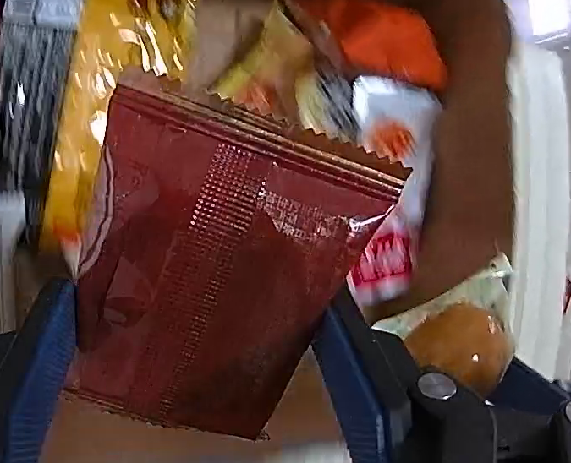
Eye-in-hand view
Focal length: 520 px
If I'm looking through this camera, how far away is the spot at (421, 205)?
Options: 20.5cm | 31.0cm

31.0cm

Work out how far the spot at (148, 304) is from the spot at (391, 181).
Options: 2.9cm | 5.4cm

5.4cm

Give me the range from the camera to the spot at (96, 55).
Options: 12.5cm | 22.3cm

22.3cm

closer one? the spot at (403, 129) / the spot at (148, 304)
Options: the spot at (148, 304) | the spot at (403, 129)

the spot at (148, 304)

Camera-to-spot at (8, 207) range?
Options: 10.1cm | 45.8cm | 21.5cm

21.5cm

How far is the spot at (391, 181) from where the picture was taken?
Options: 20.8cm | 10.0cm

10.0cm

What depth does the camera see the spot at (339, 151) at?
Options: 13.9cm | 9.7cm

9.7cm

